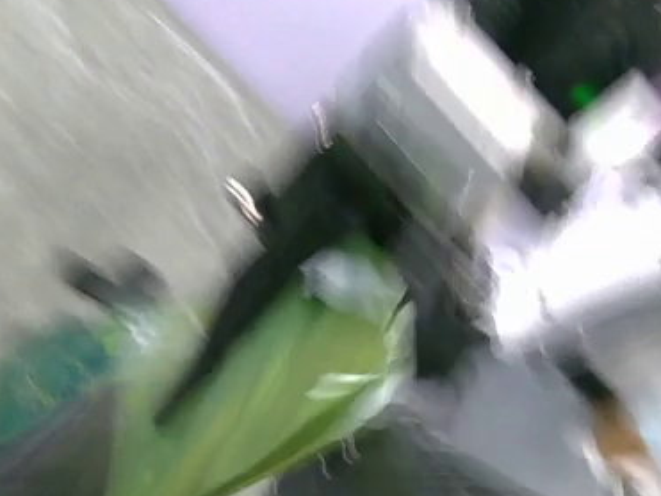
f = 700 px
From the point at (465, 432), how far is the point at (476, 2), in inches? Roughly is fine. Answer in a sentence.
The straight-line distance between the point at (465, 432) and the point at (476, 2) is 23 in.

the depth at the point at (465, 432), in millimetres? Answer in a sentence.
The estimated depth of the point at (465, 432) from the camera is 732 mm.

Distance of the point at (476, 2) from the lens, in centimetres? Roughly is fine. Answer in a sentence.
The distance from the camera to the point at (476, 2) is 23 cm.

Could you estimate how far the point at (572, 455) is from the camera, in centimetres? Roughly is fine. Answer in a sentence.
The estimated depth of the point at (572, 455) from the camera is 88 cm.

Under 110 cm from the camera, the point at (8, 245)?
Yep

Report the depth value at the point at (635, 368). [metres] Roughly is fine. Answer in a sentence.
The distance between the lens and the point at (635, 368) is 0.99 m.

